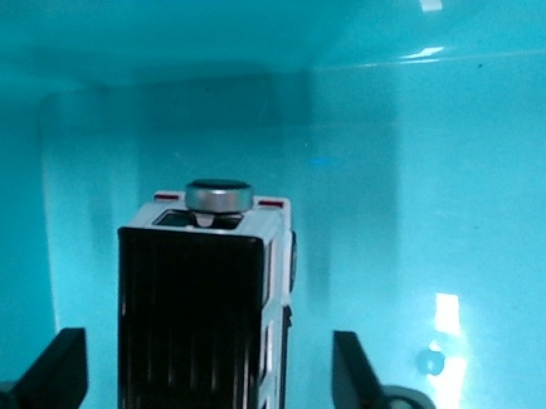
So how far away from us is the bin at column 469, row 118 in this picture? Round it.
Approximately 0.17 m.

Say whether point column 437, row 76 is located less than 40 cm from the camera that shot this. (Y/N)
Y.

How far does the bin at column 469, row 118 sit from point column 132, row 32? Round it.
Approximately 0.12 m.

